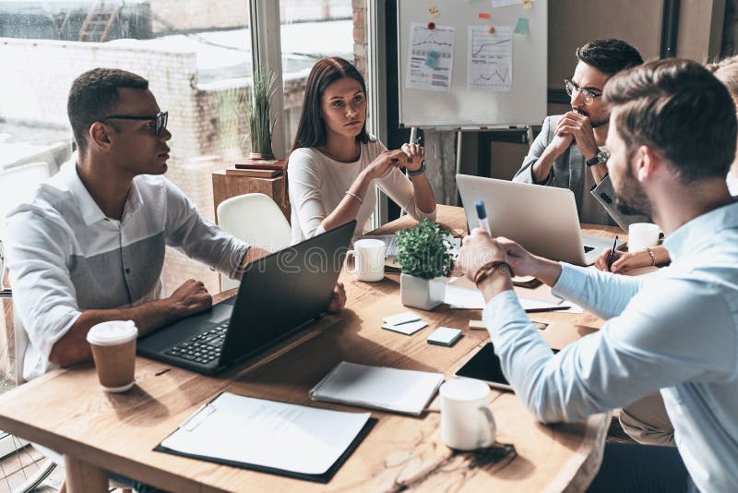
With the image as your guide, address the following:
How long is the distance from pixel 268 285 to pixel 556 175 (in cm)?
165

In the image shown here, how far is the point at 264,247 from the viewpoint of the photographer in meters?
2.50

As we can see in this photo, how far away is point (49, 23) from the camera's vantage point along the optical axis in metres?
2.56

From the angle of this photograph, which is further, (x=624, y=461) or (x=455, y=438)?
(x=624, y=461)

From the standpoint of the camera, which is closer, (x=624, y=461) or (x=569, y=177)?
(x=624, y=461)

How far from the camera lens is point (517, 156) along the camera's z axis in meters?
4.25

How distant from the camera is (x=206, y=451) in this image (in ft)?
3.79

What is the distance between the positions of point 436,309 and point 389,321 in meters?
0.14

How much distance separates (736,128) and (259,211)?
1636mm

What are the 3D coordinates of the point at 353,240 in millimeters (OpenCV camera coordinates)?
(-49, -19, 2371)

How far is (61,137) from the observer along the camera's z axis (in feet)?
8.68

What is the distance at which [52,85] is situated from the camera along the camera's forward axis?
8.50 ft

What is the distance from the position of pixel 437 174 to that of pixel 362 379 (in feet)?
9.66

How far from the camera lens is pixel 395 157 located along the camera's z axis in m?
2.44

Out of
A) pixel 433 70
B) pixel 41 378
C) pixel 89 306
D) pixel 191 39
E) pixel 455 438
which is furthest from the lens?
pixel 433 70

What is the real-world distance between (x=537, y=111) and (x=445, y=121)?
474 millimetres

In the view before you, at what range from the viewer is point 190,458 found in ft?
3.76

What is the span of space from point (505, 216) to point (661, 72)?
3.14ft

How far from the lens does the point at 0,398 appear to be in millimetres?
1364

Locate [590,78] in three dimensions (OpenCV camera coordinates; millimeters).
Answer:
(773, -586, 2566)

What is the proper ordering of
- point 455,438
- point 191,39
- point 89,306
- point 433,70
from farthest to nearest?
1. point 433,70
2. point 191,39
3. point 89,306
4. point 455,438

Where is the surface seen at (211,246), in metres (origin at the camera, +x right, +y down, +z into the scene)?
(-0.44, 0.00, 2.08)

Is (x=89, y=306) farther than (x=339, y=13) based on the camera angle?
No
